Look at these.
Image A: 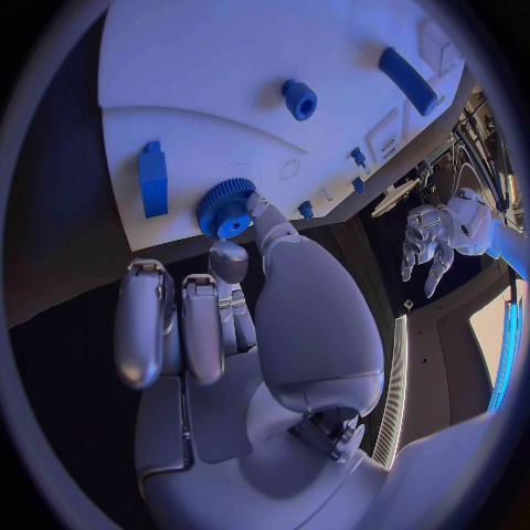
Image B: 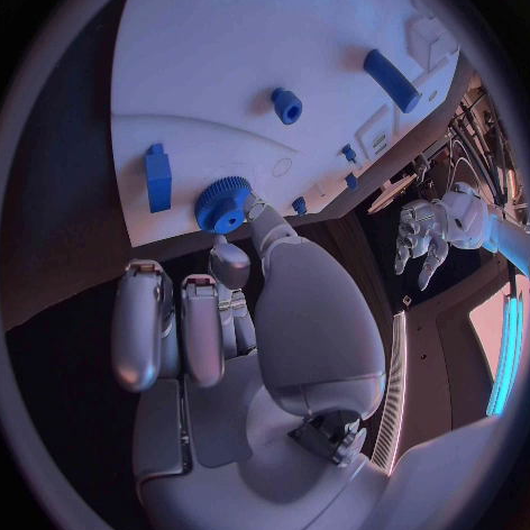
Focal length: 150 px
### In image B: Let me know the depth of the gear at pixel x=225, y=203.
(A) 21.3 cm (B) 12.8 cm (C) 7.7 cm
B

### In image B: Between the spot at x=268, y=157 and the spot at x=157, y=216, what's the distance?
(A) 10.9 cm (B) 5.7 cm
A

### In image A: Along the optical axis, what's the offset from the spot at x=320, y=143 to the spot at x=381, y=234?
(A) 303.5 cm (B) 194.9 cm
B

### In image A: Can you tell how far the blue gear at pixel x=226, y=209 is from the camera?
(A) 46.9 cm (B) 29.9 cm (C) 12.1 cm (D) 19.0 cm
C

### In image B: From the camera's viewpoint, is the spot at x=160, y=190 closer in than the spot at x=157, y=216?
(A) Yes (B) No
A

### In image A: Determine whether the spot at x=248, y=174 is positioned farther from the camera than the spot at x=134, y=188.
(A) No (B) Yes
B

